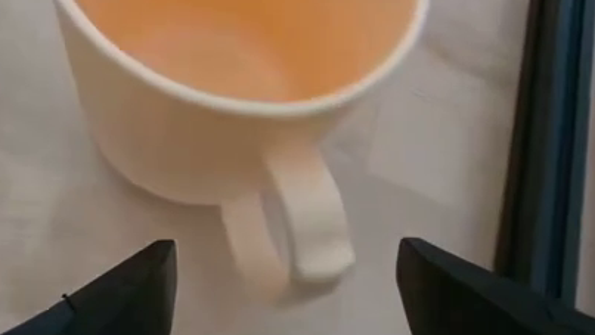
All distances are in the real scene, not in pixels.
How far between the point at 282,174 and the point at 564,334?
5.8 cm

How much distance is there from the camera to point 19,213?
15.2 cm

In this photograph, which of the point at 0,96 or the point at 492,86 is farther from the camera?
the point at 492,86

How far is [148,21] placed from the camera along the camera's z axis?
6.64 inches

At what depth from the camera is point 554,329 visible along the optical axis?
68 millimetres

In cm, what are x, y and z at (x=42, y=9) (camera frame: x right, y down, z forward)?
(-10.1, -6.3, 17.8)

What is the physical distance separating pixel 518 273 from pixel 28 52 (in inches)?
8.19

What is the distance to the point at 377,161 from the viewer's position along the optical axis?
208mm

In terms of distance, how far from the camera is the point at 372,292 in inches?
7.42

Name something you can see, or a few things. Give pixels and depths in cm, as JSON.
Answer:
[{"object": "orange handled mug", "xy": [235, 49], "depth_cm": 18.3}]

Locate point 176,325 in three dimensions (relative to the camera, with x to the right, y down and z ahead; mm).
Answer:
(-42, 54, 160)

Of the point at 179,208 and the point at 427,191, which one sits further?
the point at 427,191

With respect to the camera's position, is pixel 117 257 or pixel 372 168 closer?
pixel 117 257

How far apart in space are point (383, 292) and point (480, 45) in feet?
0.46

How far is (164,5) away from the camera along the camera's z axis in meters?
0.17

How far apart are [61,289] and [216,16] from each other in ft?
0.37

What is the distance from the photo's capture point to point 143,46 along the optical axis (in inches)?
6.72

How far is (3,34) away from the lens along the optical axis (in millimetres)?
170
